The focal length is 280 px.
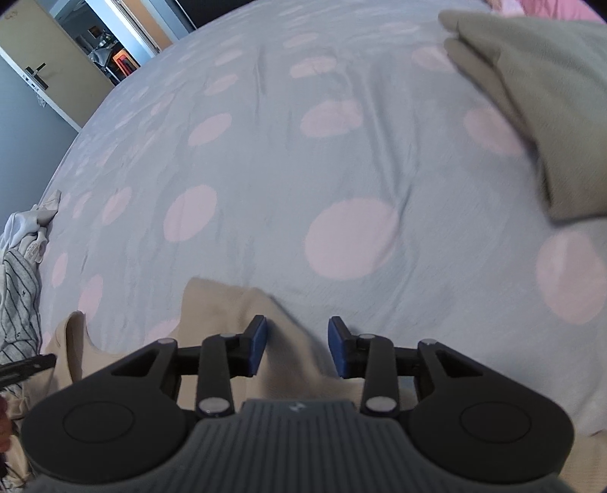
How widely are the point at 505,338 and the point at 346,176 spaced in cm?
17.2

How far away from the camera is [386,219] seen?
0.647 feet

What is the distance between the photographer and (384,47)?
0.306 m

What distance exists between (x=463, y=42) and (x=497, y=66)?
0.086 m

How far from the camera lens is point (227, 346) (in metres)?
0.095

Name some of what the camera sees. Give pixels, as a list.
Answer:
- door (49, 61)

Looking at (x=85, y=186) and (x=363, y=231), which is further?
(x=85, y=186)

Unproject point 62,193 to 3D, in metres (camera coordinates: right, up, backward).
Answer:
(-0.636, 0.166, -0.559)

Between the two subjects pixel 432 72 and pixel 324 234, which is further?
pixel 432 72

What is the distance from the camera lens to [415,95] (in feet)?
0.796

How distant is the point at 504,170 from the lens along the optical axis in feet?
0.576

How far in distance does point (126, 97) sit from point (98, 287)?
78.5 cm

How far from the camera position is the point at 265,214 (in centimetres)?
24.0

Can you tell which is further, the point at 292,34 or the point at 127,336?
the point at 292,34

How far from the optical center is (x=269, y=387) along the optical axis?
0.485 ft

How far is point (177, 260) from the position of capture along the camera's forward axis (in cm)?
25.5

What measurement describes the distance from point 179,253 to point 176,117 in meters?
0.300

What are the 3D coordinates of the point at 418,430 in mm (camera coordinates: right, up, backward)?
(25, -36, -46)
